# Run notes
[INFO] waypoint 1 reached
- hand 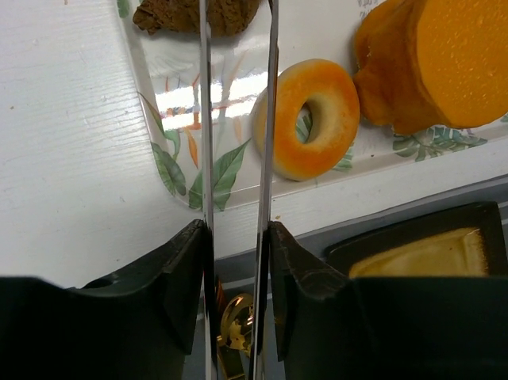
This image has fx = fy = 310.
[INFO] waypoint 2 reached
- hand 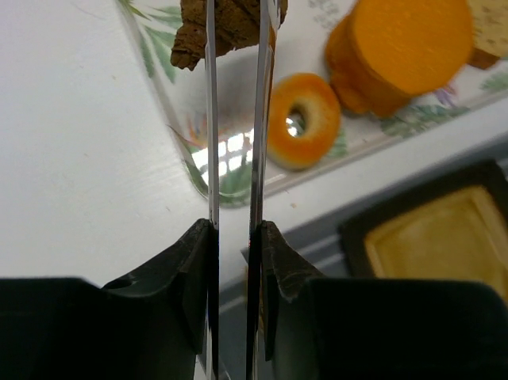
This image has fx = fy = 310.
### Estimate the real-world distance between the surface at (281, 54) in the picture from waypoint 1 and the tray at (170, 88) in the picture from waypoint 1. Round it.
10 centimeters

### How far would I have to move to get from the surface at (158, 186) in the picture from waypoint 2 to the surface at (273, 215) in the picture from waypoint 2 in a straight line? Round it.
13 centimeters

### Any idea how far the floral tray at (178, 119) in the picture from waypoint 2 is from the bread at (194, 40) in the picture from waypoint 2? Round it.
14 centimeters

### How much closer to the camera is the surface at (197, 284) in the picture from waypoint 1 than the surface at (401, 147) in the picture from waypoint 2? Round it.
24 centimeters

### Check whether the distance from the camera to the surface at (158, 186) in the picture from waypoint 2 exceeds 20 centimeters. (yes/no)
yes

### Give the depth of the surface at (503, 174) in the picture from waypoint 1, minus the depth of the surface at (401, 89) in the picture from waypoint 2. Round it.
7 centimeters

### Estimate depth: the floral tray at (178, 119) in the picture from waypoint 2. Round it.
34 centimeters

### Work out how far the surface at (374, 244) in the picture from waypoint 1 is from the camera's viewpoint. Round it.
29 centimeters

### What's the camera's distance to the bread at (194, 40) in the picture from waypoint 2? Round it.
20 centimeters

